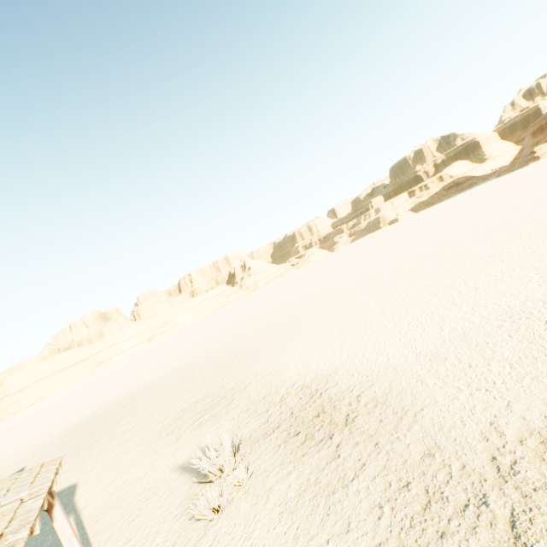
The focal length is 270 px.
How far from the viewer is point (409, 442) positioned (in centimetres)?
617

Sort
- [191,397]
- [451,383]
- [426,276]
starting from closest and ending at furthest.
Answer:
[451,383], [191,397], [426,276]

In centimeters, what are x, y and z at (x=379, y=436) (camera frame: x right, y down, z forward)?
(261, 403, 676)

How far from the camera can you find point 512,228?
19141mm

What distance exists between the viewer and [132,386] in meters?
30.5

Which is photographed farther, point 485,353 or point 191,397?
point 191,397

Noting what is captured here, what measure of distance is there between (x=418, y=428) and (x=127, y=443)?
14654 millimetres

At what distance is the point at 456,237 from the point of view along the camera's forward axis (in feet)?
82.8

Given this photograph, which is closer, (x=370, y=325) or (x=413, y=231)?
(x=370, y=325)

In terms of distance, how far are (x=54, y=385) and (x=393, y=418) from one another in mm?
91049

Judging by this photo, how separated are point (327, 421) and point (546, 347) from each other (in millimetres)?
6054

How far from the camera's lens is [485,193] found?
50312mm

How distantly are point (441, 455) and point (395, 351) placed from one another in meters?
5.07

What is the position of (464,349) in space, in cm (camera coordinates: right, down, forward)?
(594, 235, 851)

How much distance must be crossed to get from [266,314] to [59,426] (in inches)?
957

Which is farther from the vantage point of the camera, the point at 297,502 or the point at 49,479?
the point at 297,502

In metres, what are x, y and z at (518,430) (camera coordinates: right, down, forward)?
(4.71, 3.02, 5.26)

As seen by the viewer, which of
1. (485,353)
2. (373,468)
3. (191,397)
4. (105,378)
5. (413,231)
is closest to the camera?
(373,468)

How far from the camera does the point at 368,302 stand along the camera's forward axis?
18453 millimetres

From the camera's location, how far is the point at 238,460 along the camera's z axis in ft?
27.9

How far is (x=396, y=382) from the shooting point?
8523 mm

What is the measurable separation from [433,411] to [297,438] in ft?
12.6

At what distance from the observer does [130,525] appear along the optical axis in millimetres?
7973
